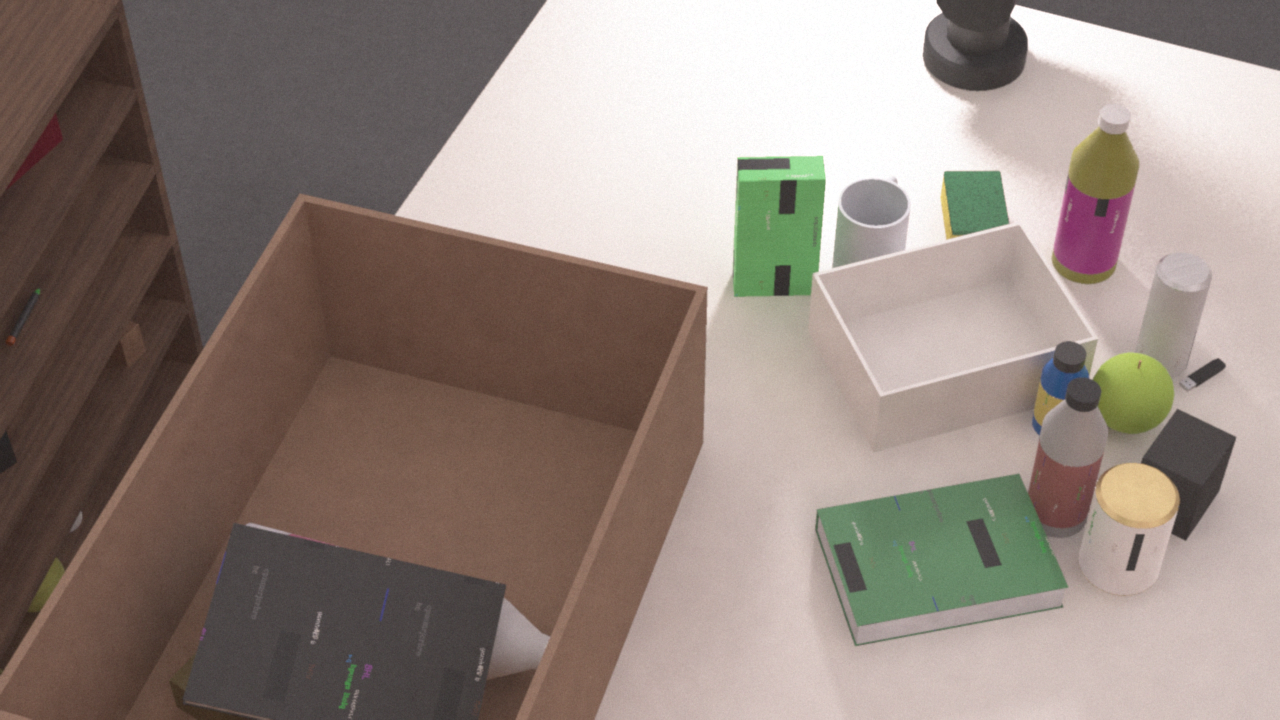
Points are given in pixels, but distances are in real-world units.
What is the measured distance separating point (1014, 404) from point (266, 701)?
0.792 metres

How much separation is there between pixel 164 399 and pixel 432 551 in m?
1.149

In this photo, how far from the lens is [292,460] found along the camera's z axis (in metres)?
2.064

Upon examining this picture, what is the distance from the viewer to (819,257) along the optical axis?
2.170 meters

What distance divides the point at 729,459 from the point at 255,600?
504 mm

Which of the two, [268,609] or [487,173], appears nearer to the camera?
[268,609]

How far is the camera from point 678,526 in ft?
6.601

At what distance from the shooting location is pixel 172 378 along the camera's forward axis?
10.015ft

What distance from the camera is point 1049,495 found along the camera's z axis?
77.25 inches

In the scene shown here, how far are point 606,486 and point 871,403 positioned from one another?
0.266 m

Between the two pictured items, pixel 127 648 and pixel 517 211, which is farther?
pixel 517 211

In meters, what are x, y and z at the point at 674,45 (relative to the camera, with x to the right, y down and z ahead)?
(0.040, -0.367, 2.483)

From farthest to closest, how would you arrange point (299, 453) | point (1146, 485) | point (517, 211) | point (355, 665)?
point (517, 211) → point (299, 453) → point (1146, 485) → point (355, 665)

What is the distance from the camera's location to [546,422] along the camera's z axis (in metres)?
2.095

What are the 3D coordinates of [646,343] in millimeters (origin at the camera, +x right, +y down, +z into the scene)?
(6, -15, 1987)

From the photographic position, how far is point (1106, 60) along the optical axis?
2462 mm

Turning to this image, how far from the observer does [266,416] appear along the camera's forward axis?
2.025 meters
